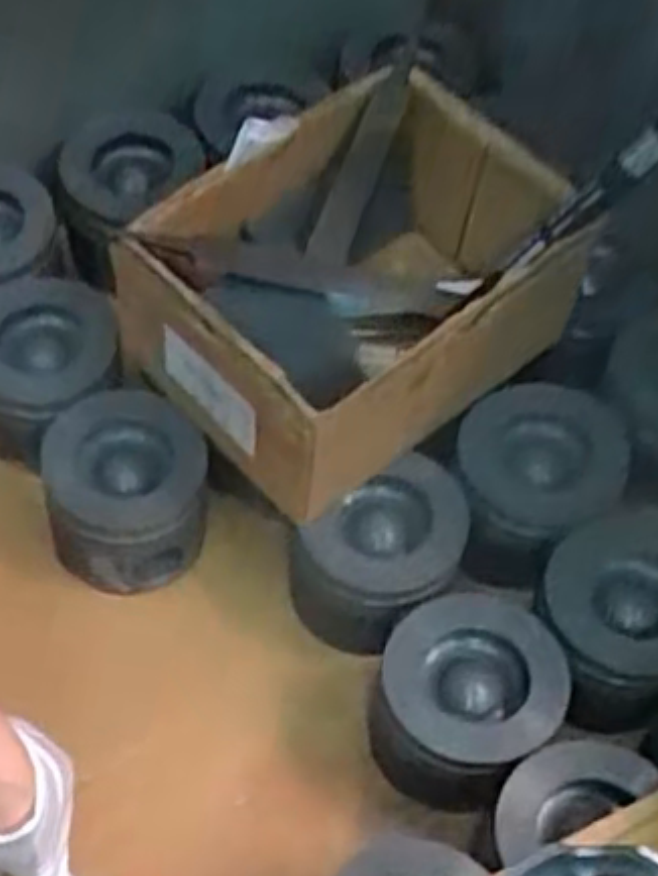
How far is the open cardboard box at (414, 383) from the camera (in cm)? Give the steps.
Edge pixels: (176, 405), (527, 147)
Actual size ≈ 23.0 cm
Size in the image = √((527 − 176)² + (405 − 147)²) = 436 px
Focal length ≈ 1230 px
Depth = focal length × actual size ÷ size in the image = 1230 × 23.0 ÷ 436 = 64.9 cm
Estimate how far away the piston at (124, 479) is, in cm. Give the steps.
Edge pixels: (124, 388), (124, 595)
Actual size ≈ 11.7 cm
Size in the image = 595 − 388 = 207 px
Depth = focal length × actual size ÷ size in the image = 1230 × 11.7 ÷ 207 = 69.5 cm
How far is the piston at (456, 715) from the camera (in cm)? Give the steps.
Edge pixels: (468, 592), (468, 812)
Actual size ≈ 11.2 cm
Size in the image = 812 − 592 = 220 px
Depth = focal length × actual size ÷ size in the image = 1230 × 11.2 ÷ 220 = 62.6 cm
